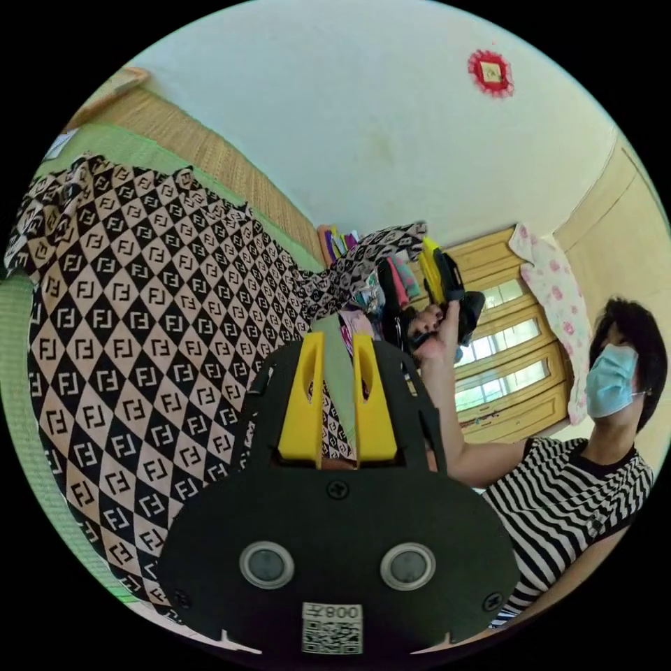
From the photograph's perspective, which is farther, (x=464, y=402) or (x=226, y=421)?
(x=464, y=402)

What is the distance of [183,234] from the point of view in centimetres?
23.0

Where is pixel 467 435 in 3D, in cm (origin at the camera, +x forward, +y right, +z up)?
(140.5, 113.3, -82.9)

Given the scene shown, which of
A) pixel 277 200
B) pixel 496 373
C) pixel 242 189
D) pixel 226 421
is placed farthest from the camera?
pixel 496 373

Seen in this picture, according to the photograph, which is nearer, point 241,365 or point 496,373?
point 241,365

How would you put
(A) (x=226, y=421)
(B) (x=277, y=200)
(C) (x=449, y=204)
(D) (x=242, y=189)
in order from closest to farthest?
(A) (x=226, y=421) → (D) (x=242, y=189) → (B) (x=277, y=200) → (C) (x=449, y=204)

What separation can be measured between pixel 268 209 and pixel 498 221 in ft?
6.011

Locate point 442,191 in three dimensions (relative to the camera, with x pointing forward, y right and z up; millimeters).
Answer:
(843, 592, 857)

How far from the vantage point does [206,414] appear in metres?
0.206

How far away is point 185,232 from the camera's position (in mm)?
234

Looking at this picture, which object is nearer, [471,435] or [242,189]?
[242,189]

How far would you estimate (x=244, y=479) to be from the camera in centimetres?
4.7

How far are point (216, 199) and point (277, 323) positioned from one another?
0.316 m

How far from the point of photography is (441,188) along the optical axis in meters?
0.813

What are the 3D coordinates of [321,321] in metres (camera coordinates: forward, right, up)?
(0.653, -0.060, 0.065)

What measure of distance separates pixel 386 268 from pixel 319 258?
0.580 metres

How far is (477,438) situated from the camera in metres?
1.369

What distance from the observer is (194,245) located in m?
0.251

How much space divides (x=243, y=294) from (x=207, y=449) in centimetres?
26.9

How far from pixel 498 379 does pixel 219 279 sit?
1.919 metres

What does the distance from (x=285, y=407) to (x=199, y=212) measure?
0.401 metres

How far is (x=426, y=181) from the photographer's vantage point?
758 mm

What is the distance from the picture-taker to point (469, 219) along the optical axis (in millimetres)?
1136
